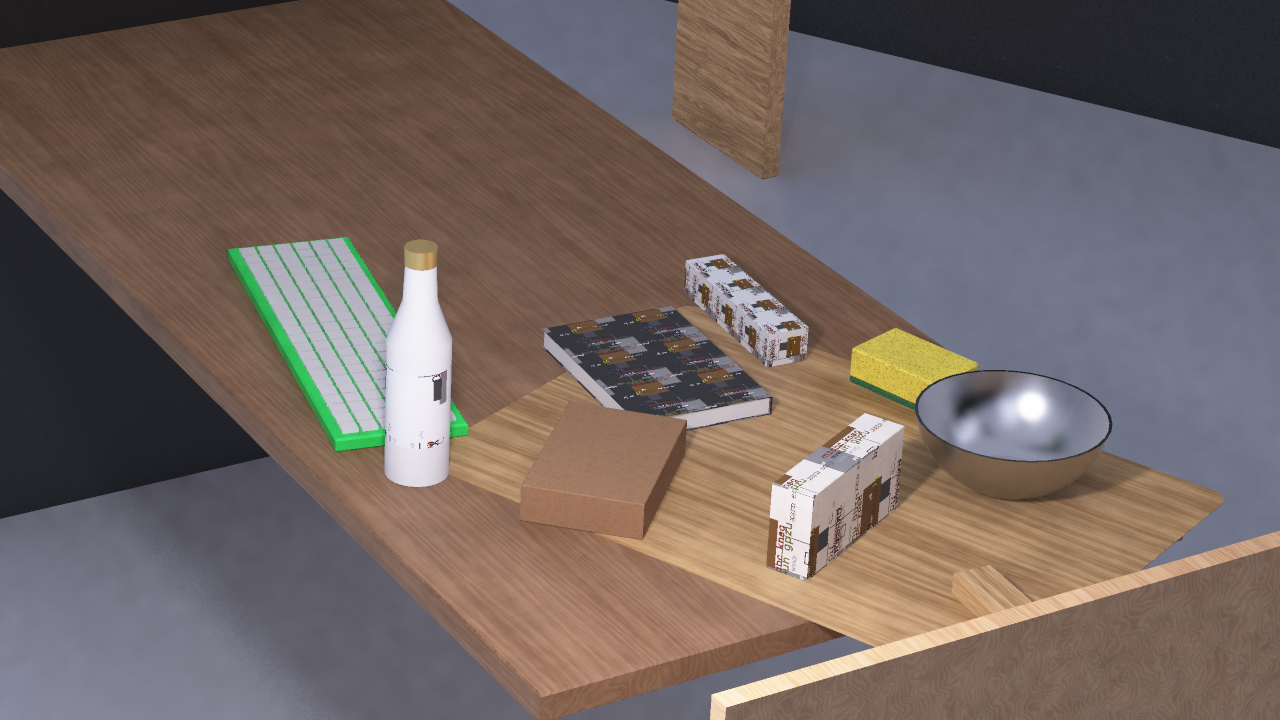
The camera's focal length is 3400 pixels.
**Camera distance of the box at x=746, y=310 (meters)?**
3.42 m

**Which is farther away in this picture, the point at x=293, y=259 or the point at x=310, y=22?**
the point at x=310, y=22

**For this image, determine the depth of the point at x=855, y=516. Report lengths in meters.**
3.07 m

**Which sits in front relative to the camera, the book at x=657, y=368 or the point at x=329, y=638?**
the book at x=657, y=368

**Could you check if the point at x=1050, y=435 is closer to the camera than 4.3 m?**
yes

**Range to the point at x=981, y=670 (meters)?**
2.68 m

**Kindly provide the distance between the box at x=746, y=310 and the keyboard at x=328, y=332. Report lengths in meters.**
0.42 m

